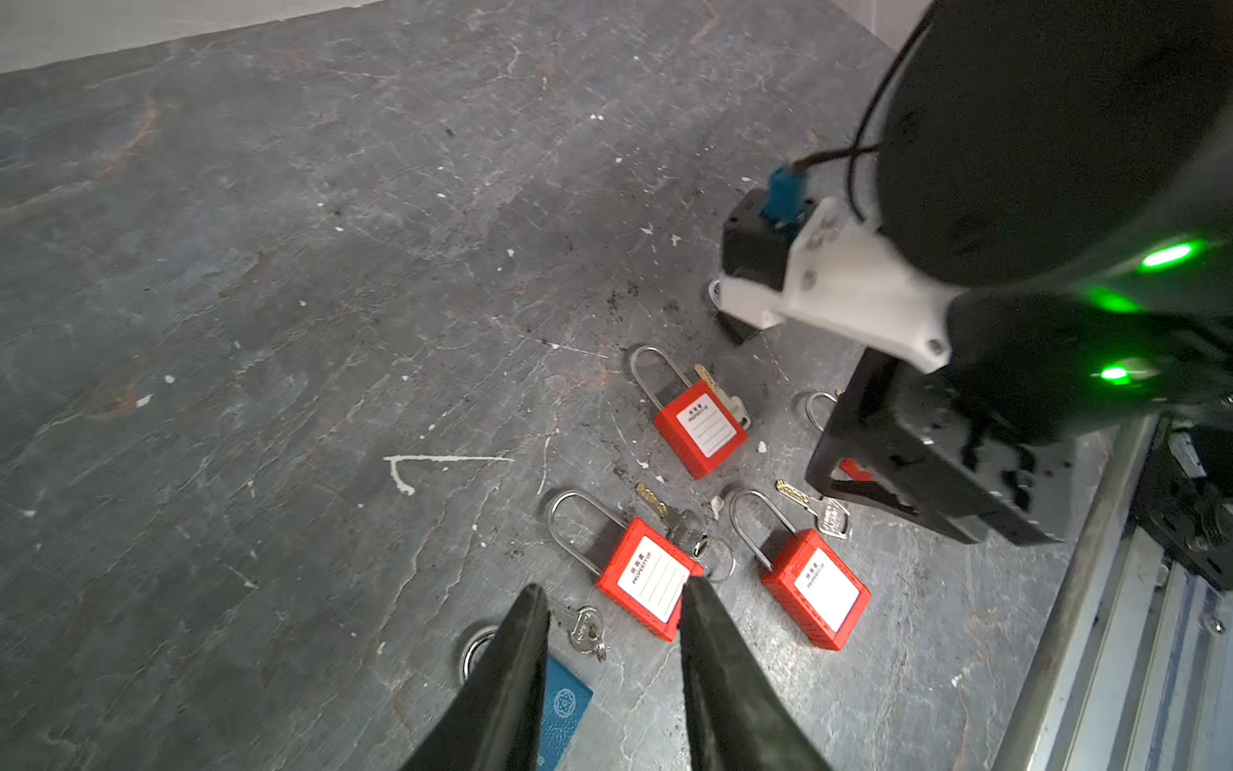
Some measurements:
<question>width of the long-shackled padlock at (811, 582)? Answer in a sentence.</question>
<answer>It measures about 42 millimetres.</answer>
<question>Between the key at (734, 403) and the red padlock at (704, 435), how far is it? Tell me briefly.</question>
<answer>approx 47 millimetres</answer>
